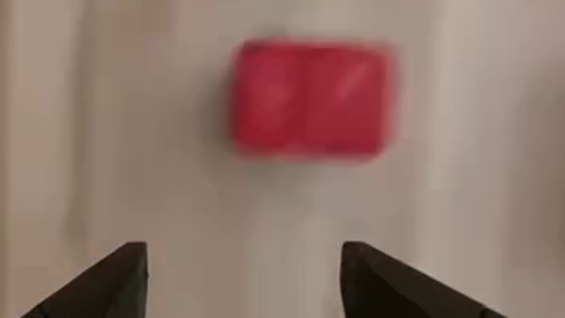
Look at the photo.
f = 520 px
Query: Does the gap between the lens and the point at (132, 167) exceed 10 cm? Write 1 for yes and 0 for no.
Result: 1
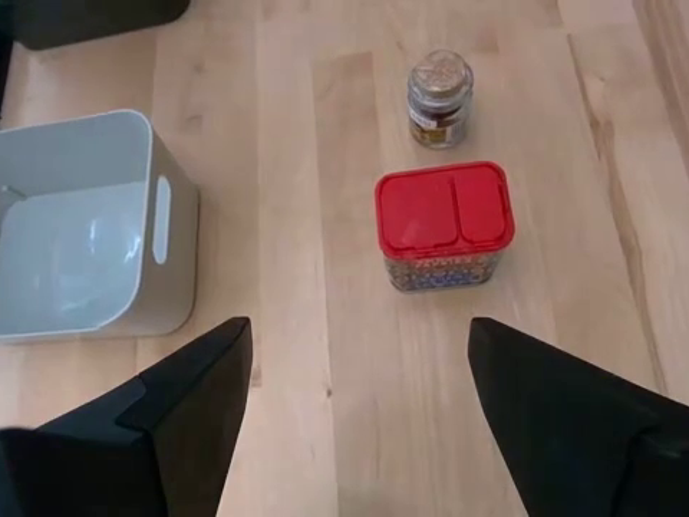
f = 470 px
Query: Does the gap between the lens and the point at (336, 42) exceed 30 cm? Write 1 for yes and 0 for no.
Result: 1
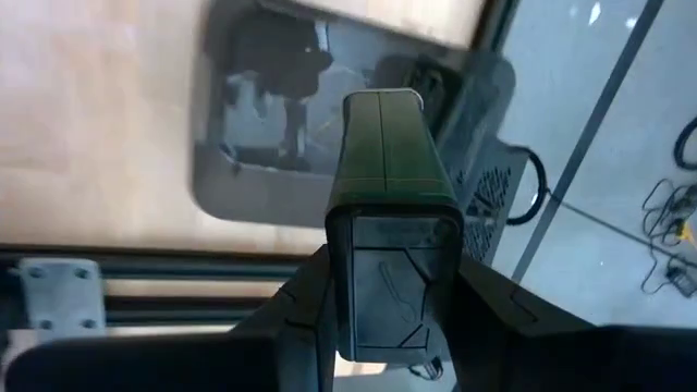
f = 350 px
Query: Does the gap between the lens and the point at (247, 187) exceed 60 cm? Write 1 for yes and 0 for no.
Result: 0
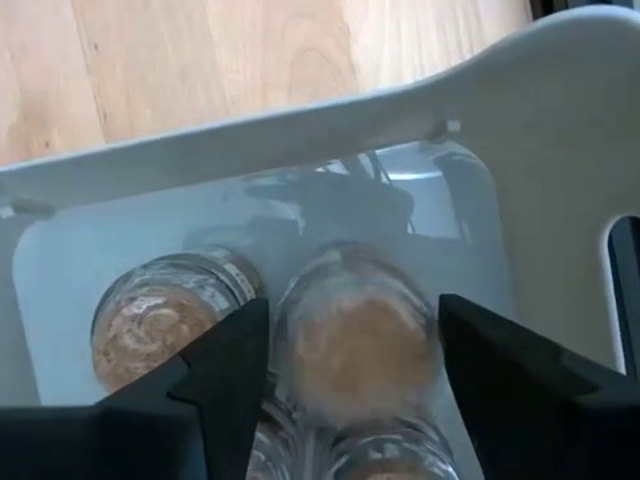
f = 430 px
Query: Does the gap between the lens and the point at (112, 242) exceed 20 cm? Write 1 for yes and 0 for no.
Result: 0
